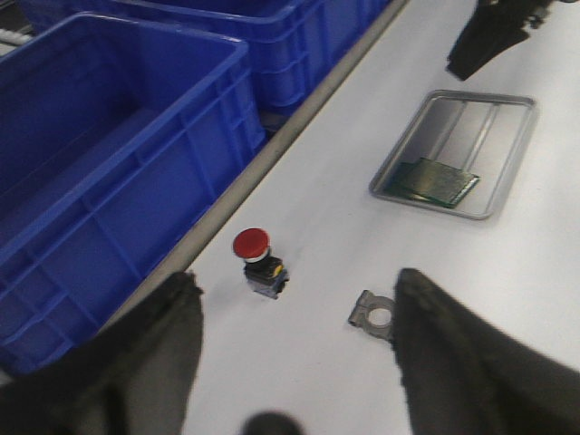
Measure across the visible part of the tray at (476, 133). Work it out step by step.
Actual span ≈ 14.0 cm
Edge pixels: (403, 136), (519, 162)
Apparent span = sqrt((519 - 403)^2 + (162 - 136)^2) = 119 px
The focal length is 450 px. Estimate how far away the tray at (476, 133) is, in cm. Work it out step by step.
Depth = focal length * actual span / apparent span = 450 * 14.0 / 119 = 52.9 cm
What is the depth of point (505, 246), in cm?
44.1
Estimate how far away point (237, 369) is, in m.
0.413
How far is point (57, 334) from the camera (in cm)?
40.2
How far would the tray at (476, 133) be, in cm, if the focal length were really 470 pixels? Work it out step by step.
Depth = focal length * actual span / apparent span = 470 * 14.0 / 119 = 55.3 cm
